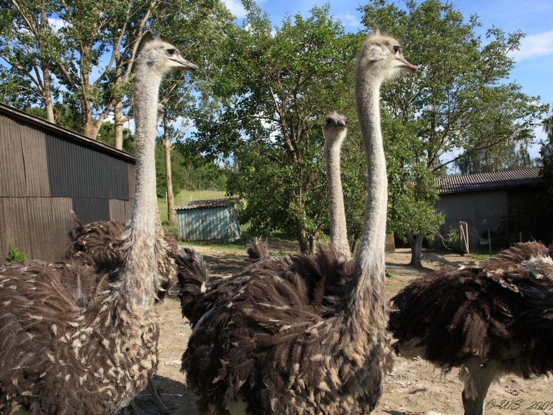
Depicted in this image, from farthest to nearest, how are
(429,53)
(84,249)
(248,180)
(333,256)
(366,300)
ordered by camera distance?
(429,53)
(248,180)
(84,249)
(333,256)
(366,300)

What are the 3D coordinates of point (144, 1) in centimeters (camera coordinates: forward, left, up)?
(1791, 501, 783)

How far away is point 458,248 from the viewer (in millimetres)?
19658

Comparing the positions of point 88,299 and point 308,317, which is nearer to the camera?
point 308,317

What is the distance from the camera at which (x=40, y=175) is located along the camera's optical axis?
32.7 ft

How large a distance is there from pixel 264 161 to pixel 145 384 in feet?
17.9

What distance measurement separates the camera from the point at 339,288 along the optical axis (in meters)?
2.78

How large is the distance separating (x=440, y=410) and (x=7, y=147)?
891 centimetres

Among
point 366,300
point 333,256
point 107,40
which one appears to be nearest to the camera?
point 366,300

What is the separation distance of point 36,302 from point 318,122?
19.4 ft

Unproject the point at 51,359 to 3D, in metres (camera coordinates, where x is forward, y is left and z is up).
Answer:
(2.69, 1.28, -0.87)

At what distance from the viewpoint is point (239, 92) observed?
826cm

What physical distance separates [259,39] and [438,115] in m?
10.1

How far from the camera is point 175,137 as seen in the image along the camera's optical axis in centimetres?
2697

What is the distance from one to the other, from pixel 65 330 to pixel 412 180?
30.3ft

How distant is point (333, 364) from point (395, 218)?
6.90m

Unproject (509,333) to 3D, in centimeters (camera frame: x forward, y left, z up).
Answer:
(327, -164, -88)

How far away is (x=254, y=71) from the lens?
7.89 meters

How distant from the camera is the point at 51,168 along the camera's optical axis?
33.8ft

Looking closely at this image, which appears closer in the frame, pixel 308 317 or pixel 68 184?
pixel 308 317

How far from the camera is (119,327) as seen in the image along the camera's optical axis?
286 cm

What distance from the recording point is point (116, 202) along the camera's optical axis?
13085mm

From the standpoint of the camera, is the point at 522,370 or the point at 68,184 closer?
the point at 522,370
